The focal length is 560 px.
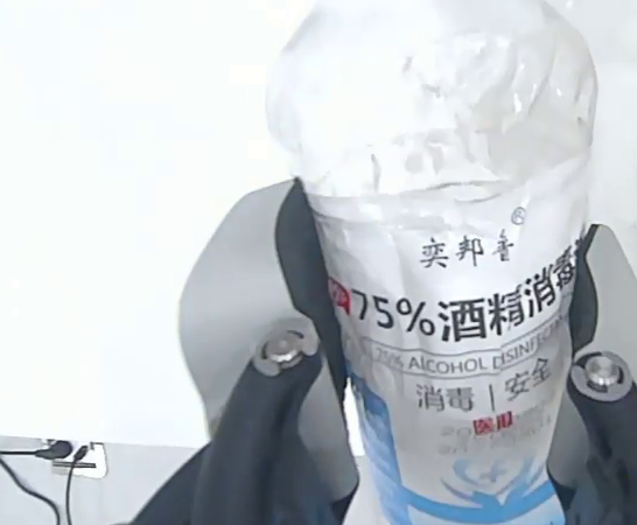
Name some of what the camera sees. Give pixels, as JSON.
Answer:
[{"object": "clear plastic bottle", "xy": [449, 179]}]

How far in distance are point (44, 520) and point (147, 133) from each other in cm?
112.6

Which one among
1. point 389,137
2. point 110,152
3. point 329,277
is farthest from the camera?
point 110,152

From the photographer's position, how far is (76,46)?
0.336 meters

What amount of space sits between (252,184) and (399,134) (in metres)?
0.251

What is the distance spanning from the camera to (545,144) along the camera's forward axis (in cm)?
9.3

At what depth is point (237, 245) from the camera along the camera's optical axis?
0.116m

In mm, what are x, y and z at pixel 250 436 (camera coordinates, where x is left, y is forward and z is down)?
(9, 85, 25)

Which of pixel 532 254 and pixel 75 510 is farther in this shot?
pixel 75 510

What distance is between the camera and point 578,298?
0.364 feet

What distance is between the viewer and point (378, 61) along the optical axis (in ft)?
0.299

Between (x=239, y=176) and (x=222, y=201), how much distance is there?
0.72 inches

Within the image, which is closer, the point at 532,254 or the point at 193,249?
the point at 532,254

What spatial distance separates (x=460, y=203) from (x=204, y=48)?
26.7 cm

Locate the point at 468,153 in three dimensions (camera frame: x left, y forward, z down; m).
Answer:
(-0.025, 0.091, -0.018)

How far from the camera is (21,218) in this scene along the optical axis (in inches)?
14.56

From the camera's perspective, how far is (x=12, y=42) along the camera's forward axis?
343mm

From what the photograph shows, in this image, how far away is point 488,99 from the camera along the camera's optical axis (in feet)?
0.293
